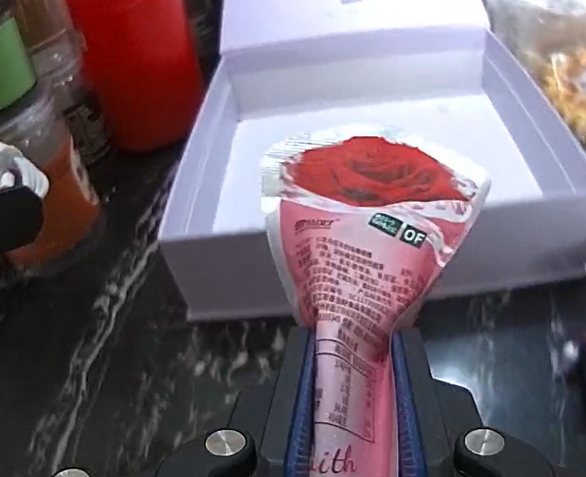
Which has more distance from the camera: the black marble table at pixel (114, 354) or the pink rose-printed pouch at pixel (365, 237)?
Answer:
the black marble table
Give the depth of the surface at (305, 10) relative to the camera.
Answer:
39.9 cm
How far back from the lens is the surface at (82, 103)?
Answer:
34.8 cm
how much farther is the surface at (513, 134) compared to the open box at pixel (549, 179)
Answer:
5.7 cm
